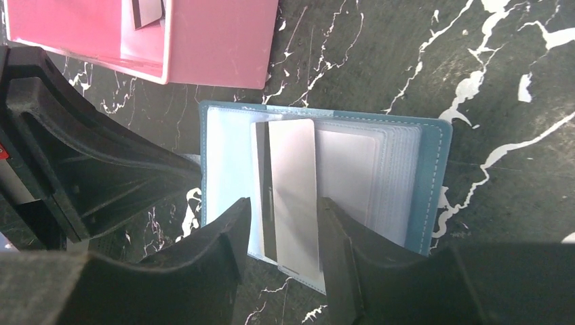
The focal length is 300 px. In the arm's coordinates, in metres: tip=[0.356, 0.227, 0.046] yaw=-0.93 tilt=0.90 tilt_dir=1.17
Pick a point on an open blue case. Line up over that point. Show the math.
Open blue case: at (430, 176)
Going straight down, the gripper lands at: (295, 198)
Offset right in the image ≈ 0.064 m
Offset up in the image ≈ 0.014 m
Image right, in the arm's axes = (cos(yaw), sin(yaw)) = (cos(-0.93), sin(-0.93)) = (0.598, -0.802)
Image up, in the arm's axes = (-sin(yaw), cos(yaw)) = (0.802, 0.598)
Move = offset right × image right + offset up × image up = 0.064 × (0.598, -0.802) + 0.014 × (0.802, 0.598) = (0.050, -0.043) m
Goal = tip + move = (0.356, 0.227) + (0.050, -0.043) = (0.406, 0.184) m
Length of the move = √(0.050² + (-0.043)²) = 0.066 m
Lined up already (within 0.02 m)? 0.066 ≥ 0.02, so no
